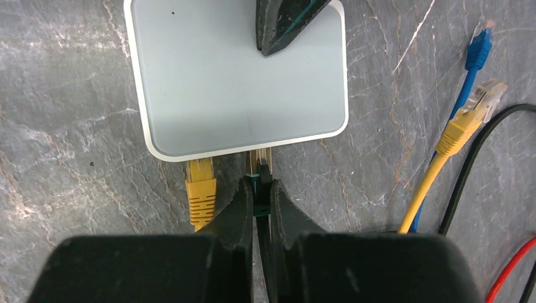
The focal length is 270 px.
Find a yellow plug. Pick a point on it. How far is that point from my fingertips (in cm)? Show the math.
Where the fingertips would meet: pixel (264, 183), depth ≈ 14.9 cm
Yellow plug: pixel (200, 170), depth ≈ 12.8 cm
Forward = object depth − fingertip depth = 12.8 − 14.9 = -2.1 cm
Right of the fingertips ≈ -3.0 cm
Down from the fingertips ≈ -0.9 cm
Total distance = √(forward² + right² + down²) = √((-2.1)² + (-3.0)² + (-0.9)²) = 3.8 cm
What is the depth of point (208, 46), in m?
0.12
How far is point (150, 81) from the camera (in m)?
0.11
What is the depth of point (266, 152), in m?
0.14
